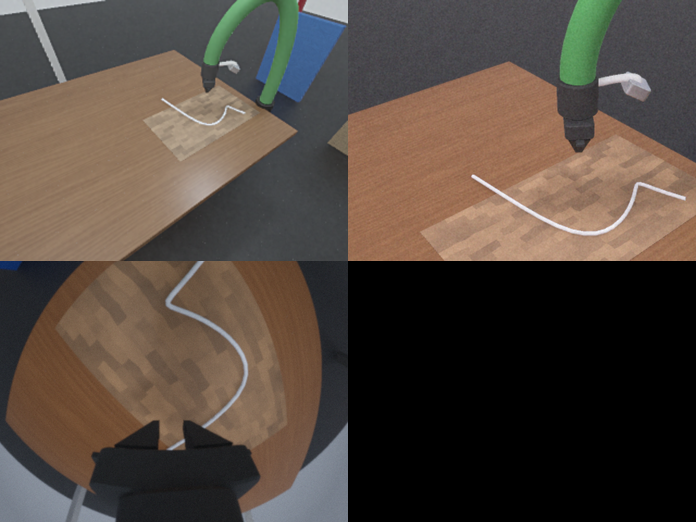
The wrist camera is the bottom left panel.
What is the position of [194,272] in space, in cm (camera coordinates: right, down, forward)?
(3.0, -15.7, 13.9)

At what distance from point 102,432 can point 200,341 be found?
259 mm

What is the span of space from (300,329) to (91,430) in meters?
0.485

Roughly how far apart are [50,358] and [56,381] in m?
0.048

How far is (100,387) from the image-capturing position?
0.713ft

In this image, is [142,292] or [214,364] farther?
[214,364]

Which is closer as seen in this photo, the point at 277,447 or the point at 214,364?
the point at 214,364

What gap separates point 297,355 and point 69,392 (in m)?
0.461

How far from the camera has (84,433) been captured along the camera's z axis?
0.267m

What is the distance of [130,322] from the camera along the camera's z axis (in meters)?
0.172

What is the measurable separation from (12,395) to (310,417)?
913 mm

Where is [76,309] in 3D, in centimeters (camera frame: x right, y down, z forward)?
(-14.5, -12.3, 15.1)

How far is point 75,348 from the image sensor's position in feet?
0.588

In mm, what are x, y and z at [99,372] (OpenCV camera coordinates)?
(-118, -30, 203)

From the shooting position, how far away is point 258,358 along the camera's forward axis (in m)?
0.208

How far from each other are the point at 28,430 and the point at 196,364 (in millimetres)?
525

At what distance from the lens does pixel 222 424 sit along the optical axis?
0.271 metres

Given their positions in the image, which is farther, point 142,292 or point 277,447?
point 277,447

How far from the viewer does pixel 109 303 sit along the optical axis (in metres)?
0.155

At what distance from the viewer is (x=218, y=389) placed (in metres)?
0.232

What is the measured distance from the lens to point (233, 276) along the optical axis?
14.5cm
